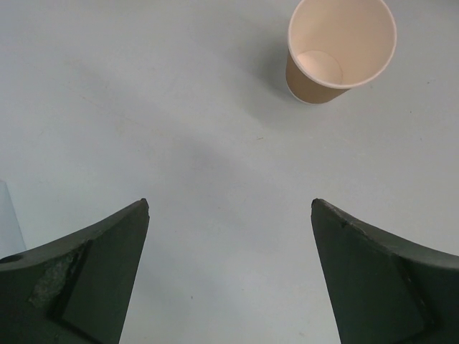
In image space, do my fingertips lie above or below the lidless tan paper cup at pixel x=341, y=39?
Below
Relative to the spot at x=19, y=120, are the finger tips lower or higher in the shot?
Lower
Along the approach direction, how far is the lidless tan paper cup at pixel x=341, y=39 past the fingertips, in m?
Around 0.198 meters
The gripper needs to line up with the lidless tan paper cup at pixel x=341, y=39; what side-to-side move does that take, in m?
Right by 0.112 meters
